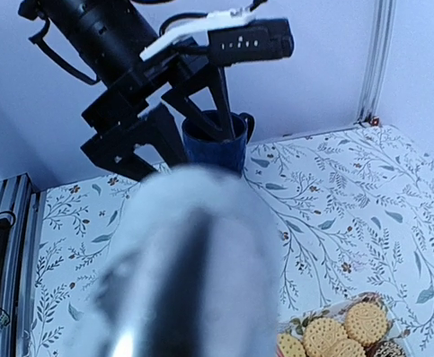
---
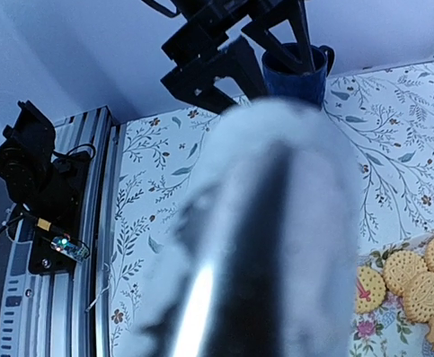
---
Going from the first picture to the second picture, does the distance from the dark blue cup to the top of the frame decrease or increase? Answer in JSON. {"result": "decrease"}
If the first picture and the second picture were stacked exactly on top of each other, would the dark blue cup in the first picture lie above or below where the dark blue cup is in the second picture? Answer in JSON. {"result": "below"}
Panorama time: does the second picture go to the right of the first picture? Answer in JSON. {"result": "no"}
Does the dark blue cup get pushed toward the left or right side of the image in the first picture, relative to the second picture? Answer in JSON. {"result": "left"}
